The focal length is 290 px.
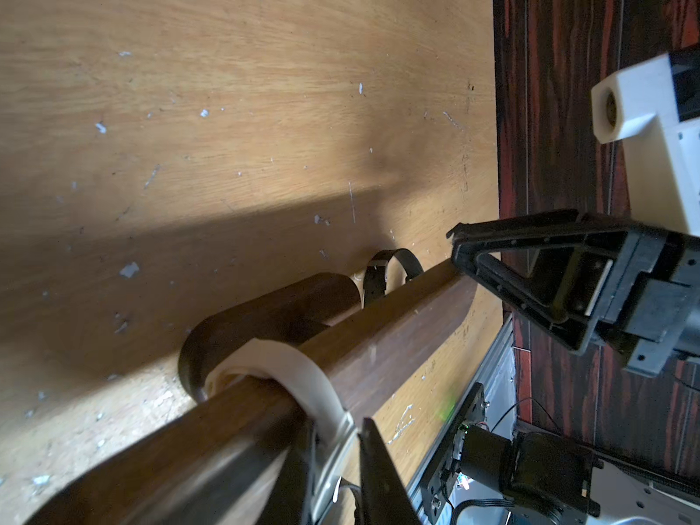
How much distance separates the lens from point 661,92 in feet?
0.479

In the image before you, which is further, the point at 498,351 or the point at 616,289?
the point at 498,351

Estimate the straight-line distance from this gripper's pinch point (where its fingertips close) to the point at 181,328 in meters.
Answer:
0.099

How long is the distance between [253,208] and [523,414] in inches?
30.45

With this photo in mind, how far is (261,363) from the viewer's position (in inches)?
3.64

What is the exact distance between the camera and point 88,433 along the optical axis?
0.120 m

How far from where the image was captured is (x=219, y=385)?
9.6 cm

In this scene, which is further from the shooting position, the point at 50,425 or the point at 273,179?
the point at 273,179

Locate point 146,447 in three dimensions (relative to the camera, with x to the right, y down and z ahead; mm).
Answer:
(-50, 43, 69)

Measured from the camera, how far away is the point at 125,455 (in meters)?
0.067

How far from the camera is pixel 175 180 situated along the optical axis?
14.1cm

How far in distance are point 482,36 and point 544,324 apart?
427 millimetres

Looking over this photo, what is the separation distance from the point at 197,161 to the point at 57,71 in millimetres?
57

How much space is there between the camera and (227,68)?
0.518ft

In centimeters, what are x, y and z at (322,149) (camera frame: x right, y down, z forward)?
(-2.1, -7.7, 21.5)

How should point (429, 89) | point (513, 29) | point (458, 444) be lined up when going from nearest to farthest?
point (429, 89) < point (458, 444) < point (513, 29)

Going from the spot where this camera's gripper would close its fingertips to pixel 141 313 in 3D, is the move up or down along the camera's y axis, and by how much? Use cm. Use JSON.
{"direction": "up", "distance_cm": 2.9}

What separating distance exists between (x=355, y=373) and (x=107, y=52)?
16.2 centimetres

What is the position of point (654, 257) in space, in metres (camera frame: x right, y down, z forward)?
(0.148, -0.002, 0.153)

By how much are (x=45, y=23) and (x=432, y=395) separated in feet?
1.397

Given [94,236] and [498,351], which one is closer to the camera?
[94,236]

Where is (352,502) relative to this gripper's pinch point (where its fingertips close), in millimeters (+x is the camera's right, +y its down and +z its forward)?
(7, 150, 167)

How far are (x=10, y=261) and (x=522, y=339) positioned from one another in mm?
737

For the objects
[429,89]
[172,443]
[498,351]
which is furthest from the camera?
[498,351]

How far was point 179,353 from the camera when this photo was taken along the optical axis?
0.147 metres

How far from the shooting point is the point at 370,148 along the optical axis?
258 mm

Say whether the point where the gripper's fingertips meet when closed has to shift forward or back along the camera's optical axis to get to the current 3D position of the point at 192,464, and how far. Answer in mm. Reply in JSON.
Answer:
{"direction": "back", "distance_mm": 27}
